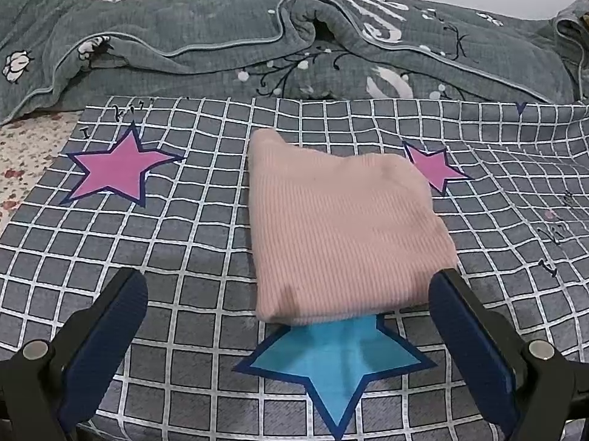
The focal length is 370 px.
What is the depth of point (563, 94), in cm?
62.6
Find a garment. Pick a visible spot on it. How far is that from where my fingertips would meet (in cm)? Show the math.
Where the fingertips would meet: pixel (287, 266), depth ≈ 13.1 cm
Garment: pixel (349, 236), depth ≈ 33.7 cm
Forward = object depth − fingertip depth = 33.7 − 13.1 = 20.6 cm
Right of the fingertips ≈ 5.6 cm
Down from the fingertips ≈ 2.7 cm
Distance = √(forward² + right² + down²) = √(20.6² + 5.6² + 2.7²) = 21.5 cm
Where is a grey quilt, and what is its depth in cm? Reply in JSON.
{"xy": [5, 56], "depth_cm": 58.9}
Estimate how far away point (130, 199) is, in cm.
44.0
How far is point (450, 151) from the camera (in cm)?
59.6
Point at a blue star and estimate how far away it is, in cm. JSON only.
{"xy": [332, 359], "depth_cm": 29.7}
